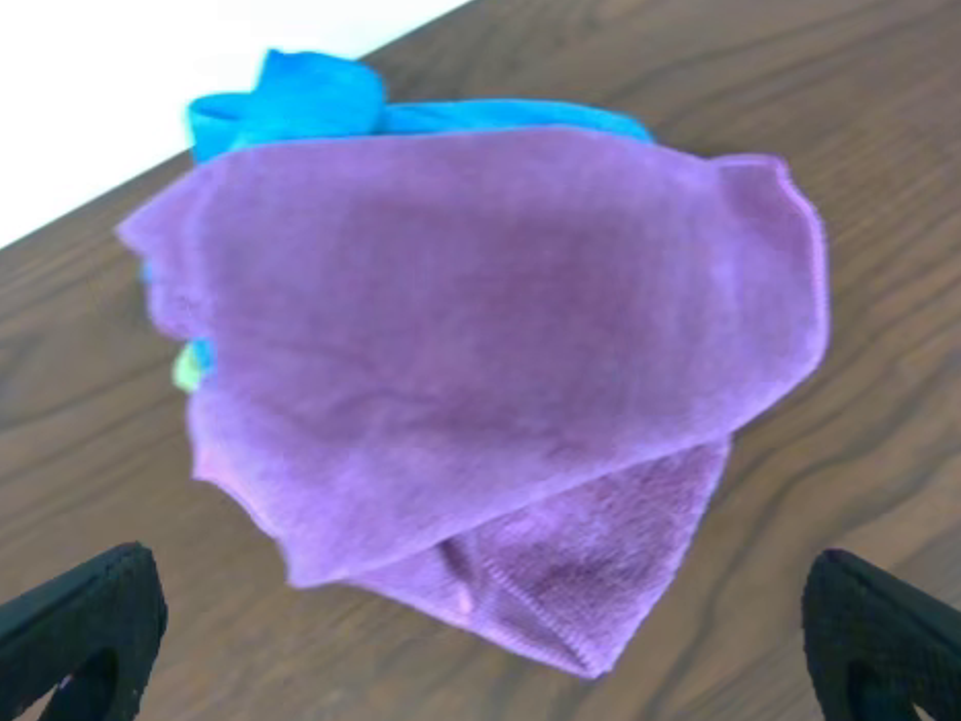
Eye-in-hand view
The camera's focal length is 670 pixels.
The left/right displacement of the purple cloth seen at (506,309) relative to the tool tip is 1.1 cm right.
The picture puts the purple cloth seen at (506,309) at a depth of 24.3 cm.
